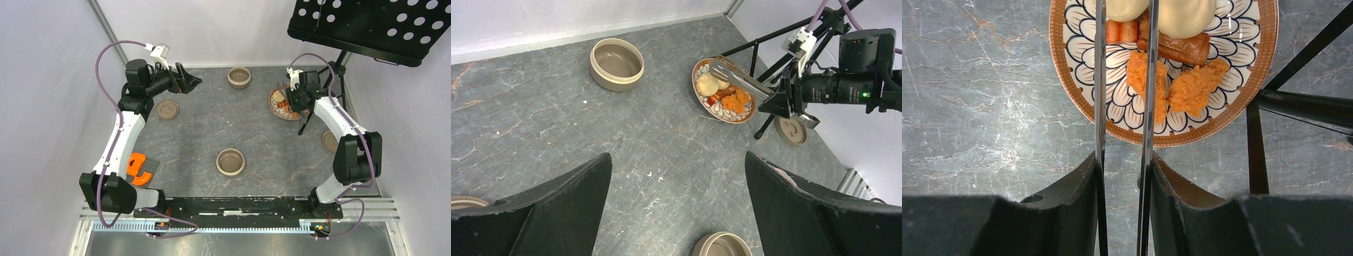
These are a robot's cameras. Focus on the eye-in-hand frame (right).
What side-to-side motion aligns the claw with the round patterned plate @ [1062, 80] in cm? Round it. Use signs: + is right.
-6
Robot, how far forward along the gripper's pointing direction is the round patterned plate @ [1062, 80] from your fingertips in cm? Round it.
8
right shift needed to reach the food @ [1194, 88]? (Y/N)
Y
